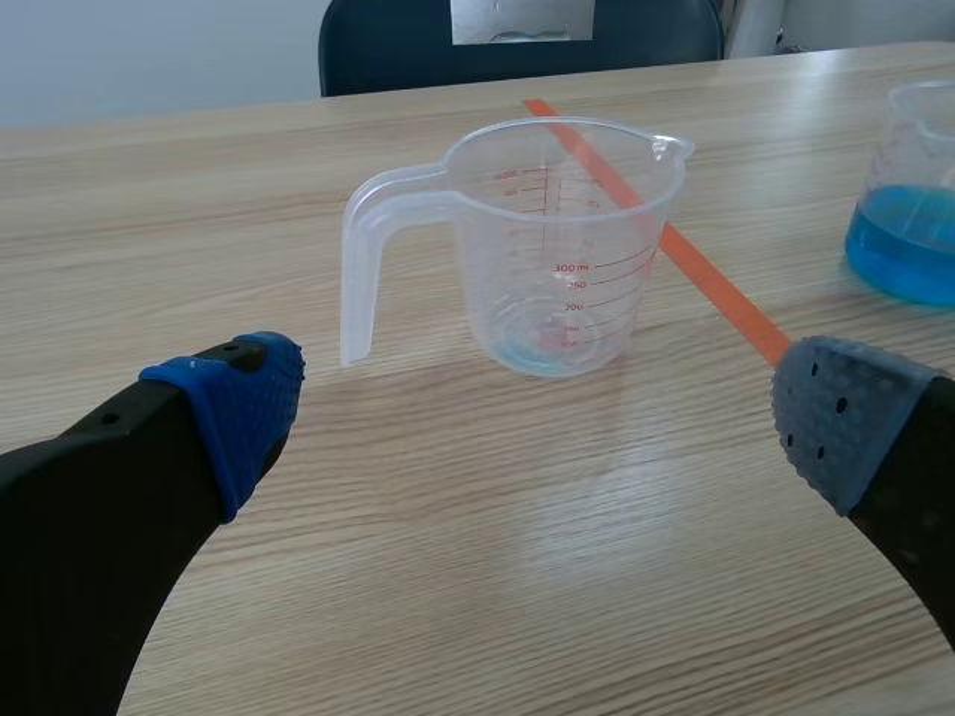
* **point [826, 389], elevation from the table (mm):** 118
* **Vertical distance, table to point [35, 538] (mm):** 133
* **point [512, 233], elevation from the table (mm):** 79
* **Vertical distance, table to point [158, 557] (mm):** 114
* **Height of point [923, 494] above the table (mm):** 119
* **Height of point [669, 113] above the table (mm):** 0
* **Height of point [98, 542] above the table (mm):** 125
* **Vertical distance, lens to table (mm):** 183
